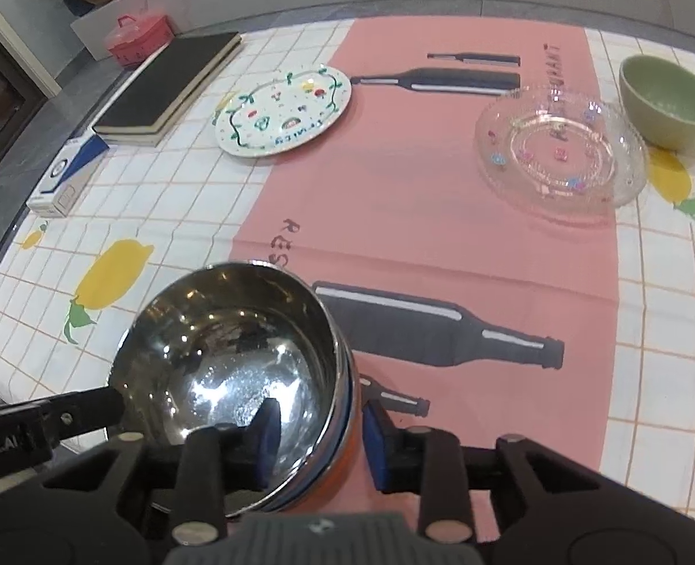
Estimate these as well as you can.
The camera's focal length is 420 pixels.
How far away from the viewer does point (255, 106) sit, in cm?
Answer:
44.8cm
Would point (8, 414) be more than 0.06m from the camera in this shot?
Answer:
Yes
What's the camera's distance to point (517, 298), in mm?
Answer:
275mm
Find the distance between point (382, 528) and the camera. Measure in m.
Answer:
0.055m
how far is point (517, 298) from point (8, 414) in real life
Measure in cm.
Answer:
28.4cm
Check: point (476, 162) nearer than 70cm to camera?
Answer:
Yes
